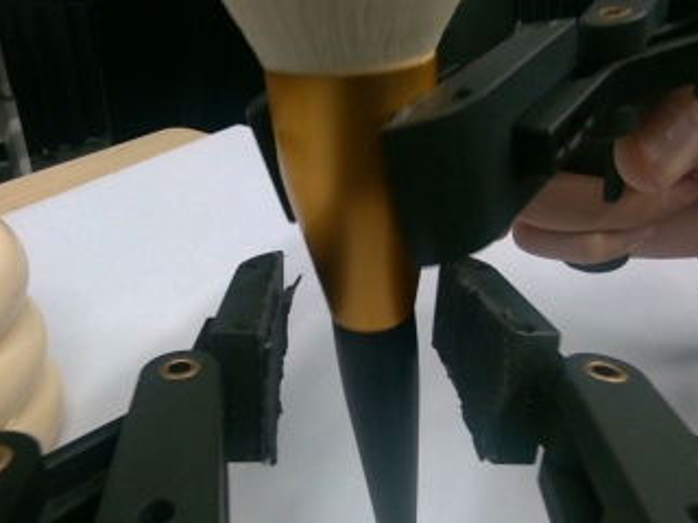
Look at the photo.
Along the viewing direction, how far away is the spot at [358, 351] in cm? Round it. 8 centimetres
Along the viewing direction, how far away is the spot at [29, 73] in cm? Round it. 176 centimetres
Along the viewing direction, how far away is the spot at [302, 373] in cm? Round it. 25 centimetres
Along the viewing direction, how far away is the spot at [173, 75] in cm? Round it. 134 centimetres
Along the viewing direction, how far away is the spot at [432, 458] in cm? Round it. 22 centimetres
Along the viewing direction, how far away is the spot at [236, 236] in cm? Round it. 36 centimetres
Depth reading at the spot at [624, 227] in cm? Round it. 15 centimetres
